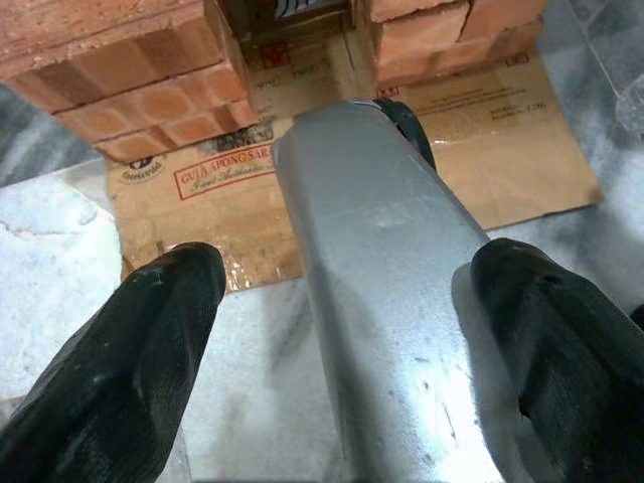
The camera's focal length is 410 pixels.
Operator: Does the camera see the spot at pixel (251, 182) at a greater distance than the spot at pixel (206, 339)?
Robot: Yes
Operator: Estimate how far from the lens the spot at pixel (121, 155) is. [centimetres]
Robot: About 52.8 cm
Operator: Depth estimate for the spot at pixel (467, 40), please. [centimetres]
Robot: About 46.7 cm
Operator: In this picture, how far from the camera is the spot at pixel (590, 86) (centimetres)?
Robot: About 52.0 cm
Operator: The spot at pixel (26, 288) is less than 100 cm from camera, true?
Robot: Yes
Operator: What distance separates the spot at pixel (538, 82) from the camera (centimetres)?
Robot: About 52.2 cm
